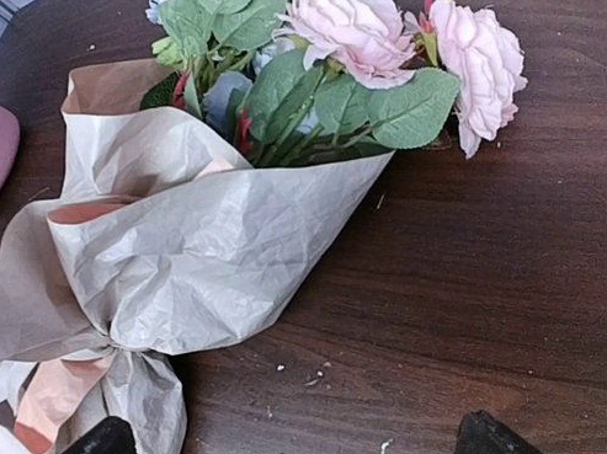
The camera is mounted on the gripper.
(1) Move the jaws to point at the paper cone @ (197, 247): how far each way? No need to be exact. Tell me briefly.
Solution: Roughly 39 mm to the left and 10 mm up.
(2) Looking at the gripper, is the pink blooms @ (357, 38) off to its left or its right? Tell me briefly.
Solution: From what I can see, right.
